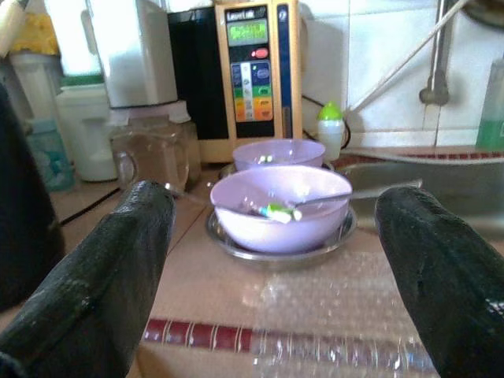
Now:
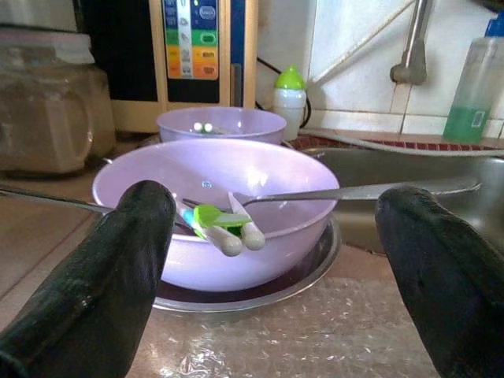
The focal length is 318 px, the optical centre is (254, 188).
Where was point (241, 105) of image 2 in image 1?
[291, 137]
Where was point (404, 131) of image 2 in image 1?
[438, 144]
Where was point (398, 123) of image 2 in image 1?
[432, 137]
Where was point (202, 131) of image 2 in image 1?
[265, 161]
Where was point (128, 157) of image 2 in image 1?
[221, 183]
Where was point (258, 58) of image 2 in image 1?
[303, 96]
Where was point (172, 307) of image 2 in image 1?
[255, 258]
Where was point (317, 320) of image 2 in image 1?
[342, 273]
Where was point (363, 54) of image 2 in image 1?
[393, 83]
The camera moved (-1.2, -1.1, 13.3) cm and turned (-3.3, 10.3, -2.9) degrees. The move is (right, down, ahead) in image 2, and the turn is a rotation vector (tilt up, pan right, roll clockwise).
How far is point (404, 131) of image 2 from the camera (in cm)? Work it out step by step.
Match in image 1: (438, 144)
Lens distortion: small
Without the rotation = (438, 144) rotated by (3.3, -10.3, 2.9) degrees = (372, 137)
Shift in x = 372 - 404 = -32 px
Pixels from centre = 372 - 254 = 118 px
Depth = (focal length · move right - pixels from centre · move ahead) / shift = (318 · (-1.2) - 118 · 13.3) / (-32) = (-381.6 - 1569.4) / (-32) = -1951 / (-32) = 61.0 cm
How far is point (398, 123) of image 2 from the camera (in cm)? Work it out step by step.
Match in image 1: (432, 137)
Lens distortion: small
Without the rotation = (432, 137) rotated by (3.3, -10.3, 2.9) degrees = (367, 130)
Shift in x = 367 - 398 = -31 px
Pixels from centre = 367 - 254 = 113 px
Depth = (focal length · move right - pixels from centre · move ahead) / shift = (318 · (-1.2) - 113 · 13.3) / (-31) = (-381.6 - 1502.9) / (-31) = -1884.5 / (-31) = 60.8 cm
